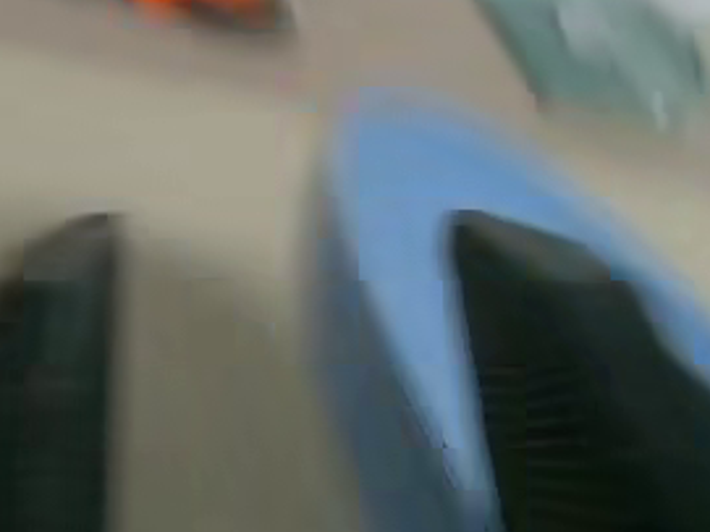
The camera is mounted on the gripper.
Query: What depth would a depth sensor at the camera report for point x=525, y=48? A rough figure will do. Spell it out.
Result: sixty-one centimetres
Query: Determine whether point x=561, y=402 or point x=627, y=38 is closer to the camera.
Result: point x=561, y=402
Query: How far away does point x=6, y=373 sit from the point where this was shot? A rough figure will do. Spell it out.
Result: seven centimetres
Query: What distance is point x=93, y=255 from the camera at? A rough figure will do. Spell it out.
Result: eight centimetres
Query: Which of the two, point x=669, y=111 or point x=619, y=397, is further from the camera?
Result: point x=669, y=111
